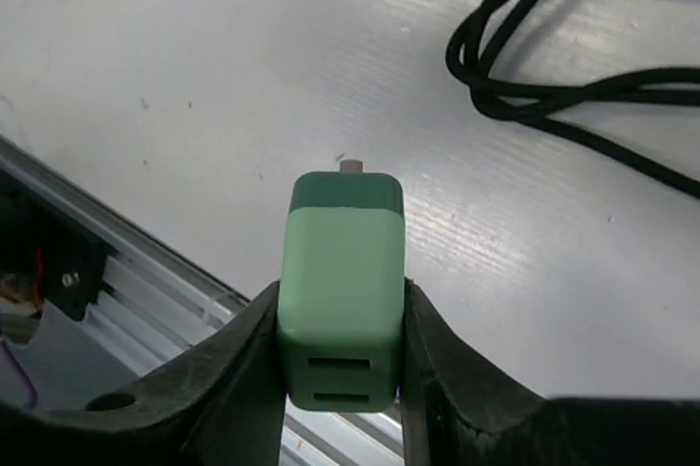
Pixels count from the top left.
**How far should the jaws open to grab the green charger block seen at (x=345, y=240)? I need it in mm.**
about 25 millimeters

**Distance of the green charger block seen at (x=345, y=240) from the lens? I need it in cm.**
about 12.4 centimeters

